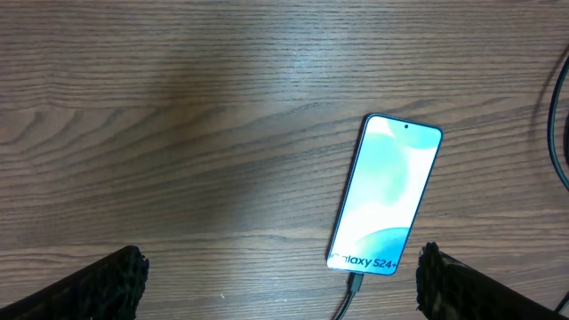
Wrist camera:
### What's your best estimate of how long the phone at (400, 142) is? No need to be exact.
Roughly 6 in at its longest.

